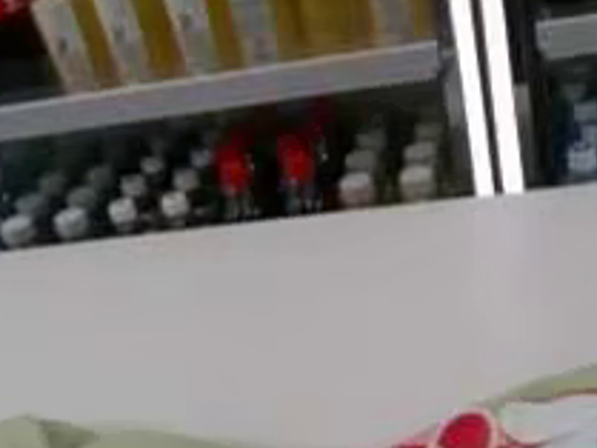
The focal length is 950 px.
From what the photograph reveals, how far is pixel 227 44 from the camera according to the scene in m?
1.047

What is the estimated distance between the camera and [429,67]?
978 mm

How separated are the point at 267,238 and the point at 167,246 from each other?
0.057 metres

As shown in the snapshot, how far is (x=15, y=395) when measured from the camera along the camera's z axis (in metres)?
0.418

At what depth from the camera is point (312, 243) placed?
47.9cm

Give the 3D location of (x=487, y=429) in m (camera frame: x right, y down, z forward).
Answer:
(0.056, 0.061, 0.274)

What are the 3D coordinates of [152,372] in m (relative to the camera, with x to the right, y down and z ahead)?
(-0.061, 0.064, 0.409)

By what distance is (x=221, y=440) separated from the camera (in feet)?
1.154

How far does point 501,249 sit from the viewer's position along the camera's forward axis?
43.1cm

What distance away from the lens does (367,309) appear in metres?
0.413

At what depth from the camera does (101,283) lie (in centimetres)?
49.4

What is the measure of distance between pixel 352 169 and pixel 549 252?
713 mm

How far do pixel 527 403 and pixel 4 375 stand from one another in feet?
0.826

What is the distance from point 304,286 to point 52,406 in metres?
0.123

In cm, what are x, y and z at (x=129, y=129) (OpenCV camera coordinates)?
(-23.3, -12.9, 136.8)

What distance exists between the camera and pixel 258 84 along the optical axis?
1.024 metres

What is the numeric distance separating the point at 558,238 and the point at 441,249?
5.5 cm

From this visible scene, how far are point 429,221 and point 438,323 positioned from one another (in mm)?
89
